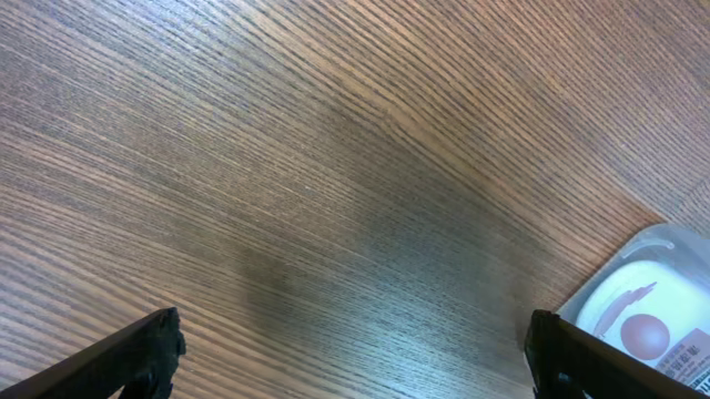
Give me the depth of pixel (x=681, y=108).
Close to 16.9 cm.

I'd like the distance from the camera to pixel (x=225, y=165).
Roughly 15.2 cm from the viewpoint.

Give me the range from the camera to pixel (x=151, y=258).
Approximately 16.4 cm.

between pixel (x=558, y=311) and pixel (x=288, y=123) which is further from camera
Pixel (x=558, y=311) is deeper.

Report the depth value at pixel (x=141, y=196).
Depth: 15.3 cm.

